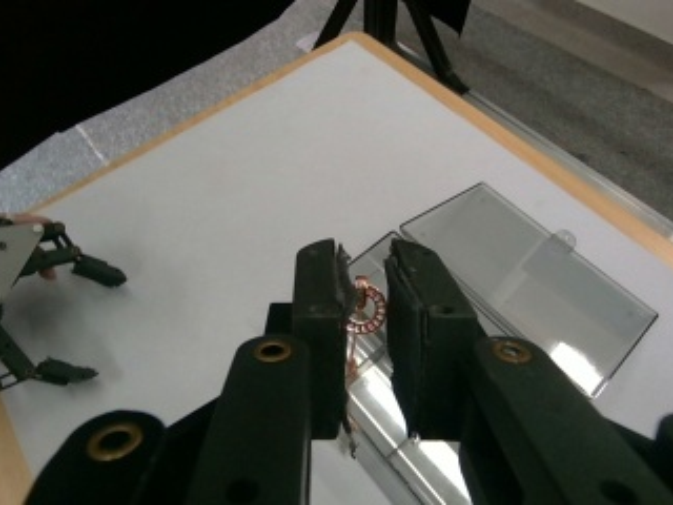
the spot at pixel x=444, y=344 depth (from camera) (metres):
0.076
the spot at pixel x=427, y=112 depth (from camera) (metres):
0.503
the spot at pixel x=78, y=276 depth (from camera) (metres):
0.411
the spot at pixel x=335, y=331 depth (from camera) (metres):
0.077
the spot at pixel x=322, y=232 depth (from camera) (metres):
0.428
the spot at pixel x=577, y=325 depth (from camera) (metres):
0.373
